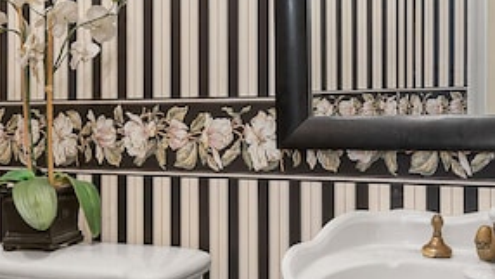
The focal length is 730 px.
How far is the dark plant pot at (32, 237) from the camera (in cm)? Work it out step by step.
Edge pixels: (0, 219), (79, 219)
Actual size ~ 17.9 cm
Apparent size = 79 - 0 = 79 px
Distance from the camera = focal length * actual size / apparent size = 730 * 17.9 / 79 = 165.4 cm
